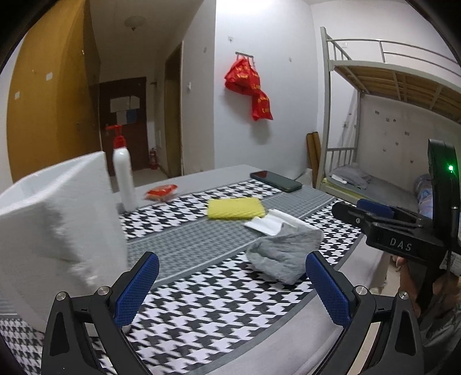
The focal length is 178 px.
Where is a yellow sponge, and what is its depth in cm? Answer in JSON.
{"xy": [234, 208], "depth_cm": 35.6}
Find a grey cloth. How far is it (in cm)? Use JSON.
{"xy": [284, 255], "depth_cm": 21.4}
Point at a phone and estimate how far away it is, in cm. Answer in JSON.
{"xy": [275, 180], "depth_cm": 51.5}
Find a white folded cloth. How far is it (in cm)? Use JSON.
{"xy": [269, 222], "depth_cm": 31.5}
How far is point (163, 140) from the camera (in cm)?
273.3
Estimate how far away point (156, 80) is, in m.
2.66
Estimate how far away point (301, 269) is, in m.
0.19
